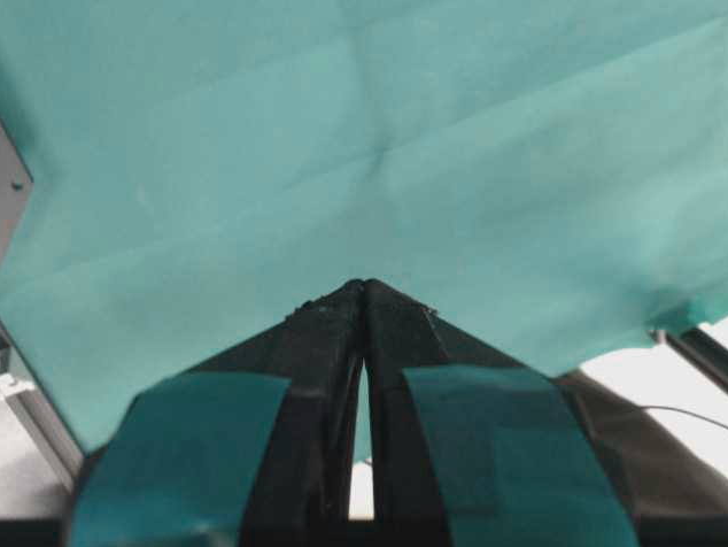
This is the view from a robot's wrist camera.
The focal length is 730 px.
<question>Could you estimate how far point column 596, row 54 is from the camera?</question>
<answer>45.3 centimeters</answer>
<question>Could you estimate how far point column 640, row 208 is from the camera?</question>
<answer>52.2 centimeters</answer>
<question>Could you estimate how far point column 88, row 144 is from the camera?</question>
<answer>37.5 centimeters</answer>
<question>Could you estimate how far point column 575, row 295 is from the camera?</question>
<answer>53.9 centimeters</answer>
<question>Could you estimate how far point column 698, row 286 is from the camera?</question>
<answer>57.8 centimeters</answer>
